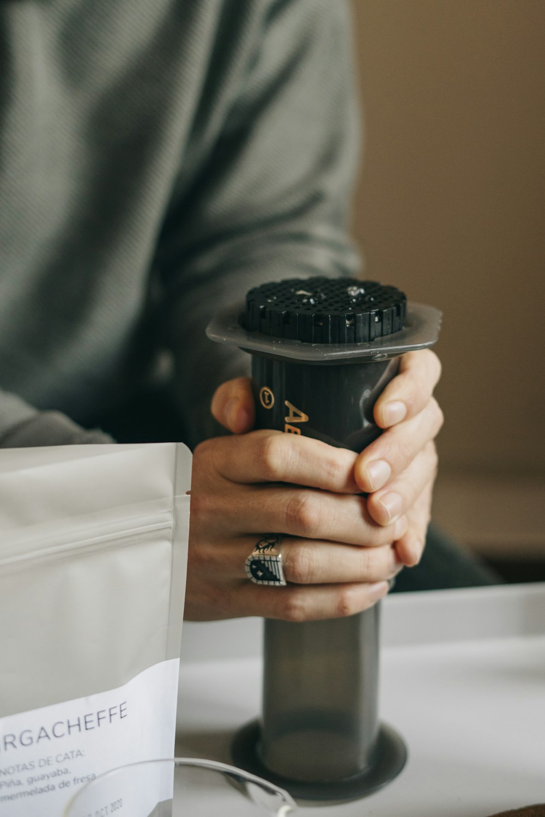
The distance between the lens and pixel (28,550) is 0.418 meters.
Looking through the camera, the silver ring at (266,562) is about 0.523 meters away.
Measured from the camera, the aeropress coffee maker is 0.499 meters away.
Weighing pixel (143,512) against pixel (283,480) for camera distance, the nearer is pixel (143,512).
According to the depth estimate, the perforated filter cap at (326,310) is 0.487 meters from the camera.
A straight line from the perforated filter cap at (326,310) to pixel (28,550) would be 0.156 meters long.
